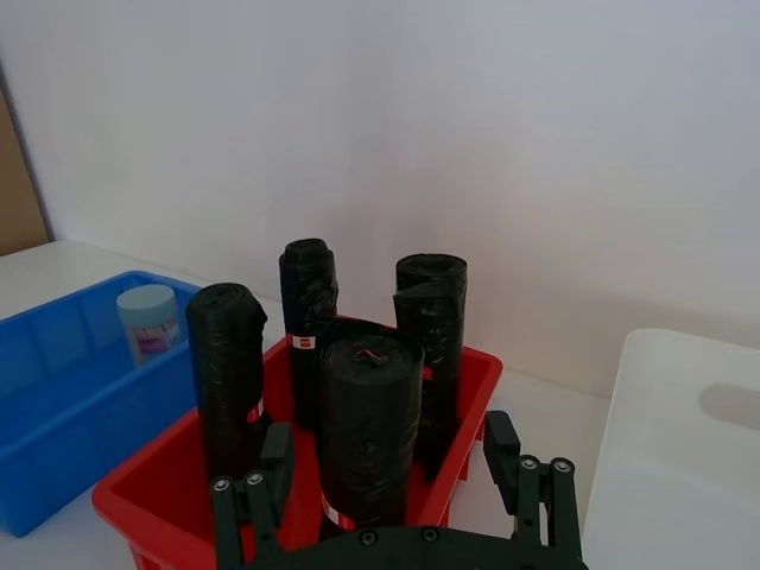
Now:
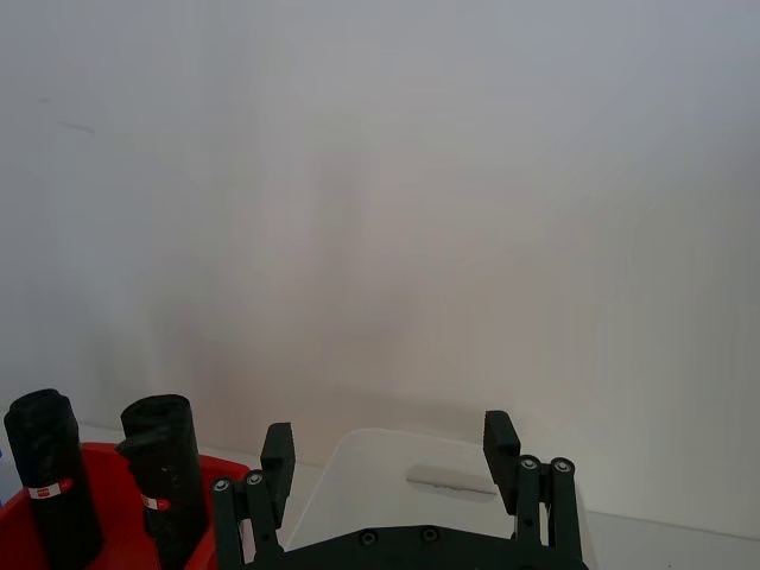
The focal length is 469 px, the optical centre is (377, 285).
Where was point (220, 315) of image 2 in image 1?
[465, 197]
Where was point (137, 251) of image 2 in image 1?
[384, 123]
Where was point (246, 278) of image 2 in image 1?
[505, 153]
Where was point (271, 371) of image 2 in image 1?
[514, 266]
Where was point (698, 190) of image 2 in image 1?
out of view
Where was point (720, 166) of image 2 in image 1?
out of view
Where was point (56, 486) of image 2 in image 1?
[314, 340]
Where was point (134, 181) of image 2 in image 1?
[394, 39]
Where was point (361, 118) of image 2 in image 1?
out of view
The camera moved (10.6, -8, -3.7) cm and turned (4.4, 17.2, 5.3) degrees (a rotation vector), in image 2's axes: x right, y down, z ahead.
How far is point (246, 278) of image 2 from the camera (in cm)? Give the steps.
Same point in image 1: (505, 153)
Lens distortion: small
Without the rotation = (505, 153) rotated by (-4.4, -17.2, -5.3) degrees = (350, 190)
Shift in x = 350 - 246 = 104 px
Pixels from centre = 350 - 377 = -27 px
Depth = (focal length * move right - pixels from centre * move ahead) / shift = (469 * 10.6 - (-27) * (-3.7)) / 104 = (4971.4 - 99.9) / 104 = 4871.5 / 104 = 46.8 cm
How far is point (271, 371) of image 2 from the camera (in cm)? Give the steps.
Same point in image 1: (514, 266)
Lens distortion: small
Without the rotation = (514, 266) rotated by (-4.4, -17.2, -5.3) degrees = (369, 297)
Shift in x = 369 - 271 = 98 px
Pixels from centre = 369 - 377 = -8 px
Depth = (focal length * move right - pixels from centre * move ahead) / shift = (469 * 10.6 - (-8) * (-3.7)) / 98 = (4971.4 - 29.6) / 98 = 4941.8 / 98 = 50.4 cm
